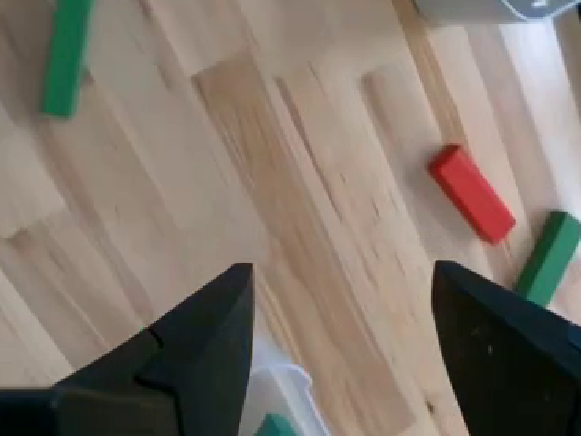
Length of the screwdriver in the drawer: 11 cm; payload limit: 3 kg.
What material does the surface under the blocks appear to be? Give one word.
Wood

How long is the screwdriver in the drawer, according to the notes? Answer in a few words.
11 cm

Report the depth value at the spot at pixel (101, 183).
282 millimetres.

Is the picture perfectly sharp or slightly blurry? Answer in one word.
Blurry

From the spot at pixel (493, 10), how far is the red block @ (473, 194)?
127 millimetres.

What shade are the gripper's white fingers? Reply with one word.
Black

Estimate how far from the lens the red block @ (473, 194) is.
352 millimetres.

Work out which of the spot at pixel (301, 244) and the spot at pixel (493, 10) is closer to the camera.
The spot at pixel (493, 10).

